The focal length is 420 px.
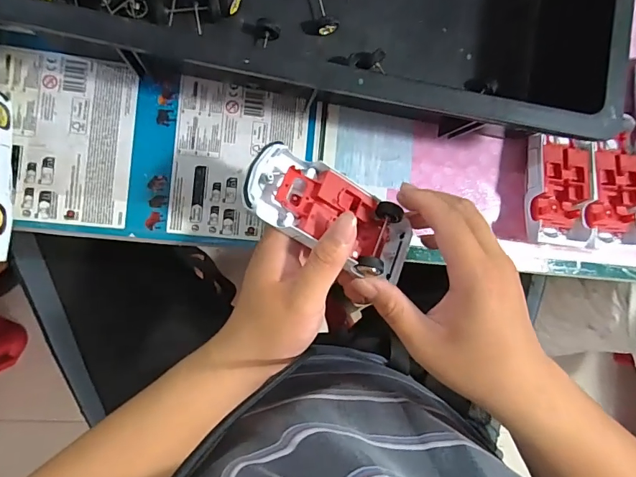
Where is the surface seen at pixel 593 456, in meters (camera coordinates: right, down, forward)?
(0.181, 0.144, 0.276)

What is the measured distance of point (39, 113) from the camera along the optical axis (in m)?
0.331

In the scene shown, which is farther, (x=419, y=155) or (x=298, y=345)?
(x=419, y=155)

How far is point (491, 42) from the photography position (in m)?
0.385

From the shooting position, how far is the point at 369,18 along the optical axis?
1.203 feet

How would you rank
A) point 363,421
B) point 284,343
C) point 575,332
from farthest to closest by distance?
1. point 575,332
2. point 363,421
3. point 284,343

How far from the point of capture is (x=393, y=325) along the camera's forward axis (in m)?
0.280

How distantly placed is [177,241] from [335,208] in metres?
0.147

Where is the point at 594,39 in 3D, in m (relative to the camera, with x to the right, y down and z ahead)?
(0.211, -0.152, 0.320)

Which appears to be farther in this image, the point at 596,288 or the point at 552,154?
the point at 596,288

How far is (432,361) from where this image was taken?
0.268 metres

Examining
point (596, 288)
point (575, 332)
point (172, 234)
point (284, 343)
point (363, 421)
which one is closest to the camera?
point (284, 343)

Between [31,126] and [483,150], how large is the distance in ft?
1.261

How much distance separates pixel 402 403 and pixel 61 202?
1.030ft

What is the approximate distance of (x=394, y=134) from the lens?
1.232 ft

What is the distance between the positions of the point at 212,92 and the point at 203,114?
0.020 meters

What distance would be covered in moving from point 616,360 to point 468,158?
3.843 feet

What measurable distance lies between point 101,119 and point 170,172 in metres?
0.067

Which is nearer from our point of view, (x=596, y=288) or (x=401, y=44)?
(x=401, y=44)

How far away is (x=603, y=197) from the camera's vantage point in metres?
0.384

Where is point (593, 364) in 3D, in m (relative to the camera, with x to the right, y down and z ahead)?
(0.823, 0.377, 1.251)

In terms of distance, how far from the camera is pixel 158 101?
1.130ft

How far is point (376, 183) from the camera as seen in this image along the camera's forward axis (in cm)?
37.3
